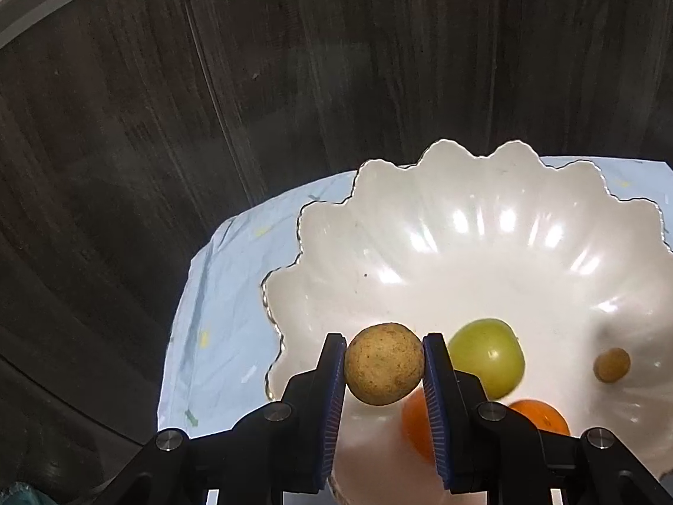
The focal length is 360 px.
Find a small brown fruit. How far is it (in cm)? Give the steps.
Position in the image: (386, 355)
Edge pixels: (384, 323), (384, 405)
Size in the image = 405 − 323 = 82 px
Actual size ≈ 2.5 cm
Distance from the camera = focal length × actual size ÷ size in the image = 360 × 2.5 ÷ 82 = 11.0 cm
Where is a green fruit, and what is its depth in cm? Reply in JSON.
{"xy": [484, 347], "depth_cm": 17.9}
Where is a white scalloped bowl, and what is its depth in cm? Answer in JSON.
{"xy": [448, 240], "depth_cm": 27.9}
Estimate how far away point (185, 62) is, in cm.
25.7
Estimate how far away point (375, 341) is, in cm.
10.6
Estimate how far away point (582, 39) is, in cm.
37.9
